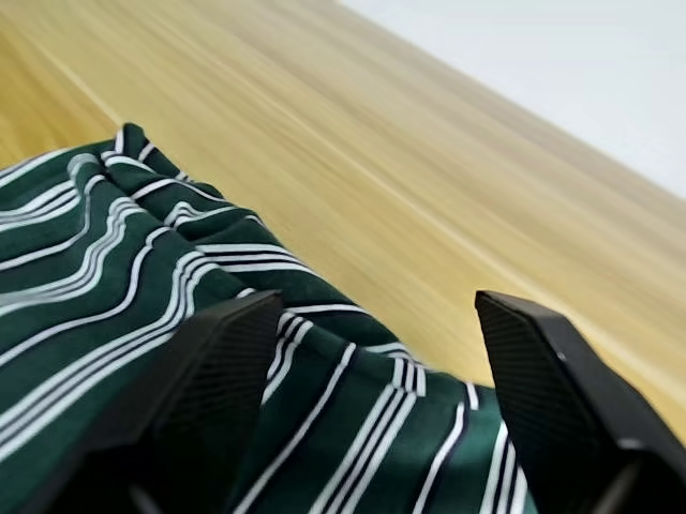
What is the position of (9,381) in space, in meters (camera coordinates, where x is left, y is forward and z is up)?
(0.137, 0.129, -0.043)

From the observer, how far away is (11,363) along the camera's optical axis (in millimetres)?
132

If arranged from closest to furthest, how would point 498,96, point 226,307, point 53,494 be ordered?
point 53,494 < point 226,307 < point 498,96

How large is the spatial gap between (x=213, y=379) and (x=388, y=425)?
84 millimetres

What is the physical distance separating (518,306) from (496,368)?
2.0 centimetres

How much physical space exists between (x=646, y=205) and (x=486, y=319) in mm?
412

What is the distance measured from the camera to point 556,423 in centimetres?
6.2

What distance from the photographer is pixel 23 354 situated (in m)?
0.13

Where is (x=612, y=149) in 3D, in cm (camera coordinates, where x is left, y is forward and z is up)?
(-31.8, 38.8, 15.2)

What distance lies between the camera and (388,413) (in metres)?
0.13

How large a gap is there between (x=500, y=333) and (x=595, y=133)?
442 millimetres

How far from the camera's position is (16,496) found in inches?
4.39

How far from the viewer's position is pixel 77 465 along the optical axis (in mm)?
47

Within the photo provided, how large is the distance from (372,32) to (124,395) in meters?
0.55

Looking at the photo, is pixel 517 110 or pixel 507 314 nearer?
pixel 507 314

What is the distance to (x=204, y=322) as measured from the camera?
70mm

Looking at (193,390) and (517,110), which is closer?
(193,390)

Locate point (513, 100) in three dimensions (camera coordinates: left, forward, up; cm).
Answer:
(-21.6, 42.1, 22.7)

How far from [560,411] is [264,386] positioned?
69 mm

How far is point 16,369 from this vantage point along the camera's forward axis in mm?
131

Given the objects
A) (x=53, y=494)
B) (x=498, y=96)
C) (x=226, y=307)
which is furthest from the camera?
(x=498, y=96)

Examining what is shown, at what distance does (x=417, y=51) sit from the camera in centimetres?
45.8

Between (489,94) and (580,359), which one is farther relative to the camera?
(489,94)
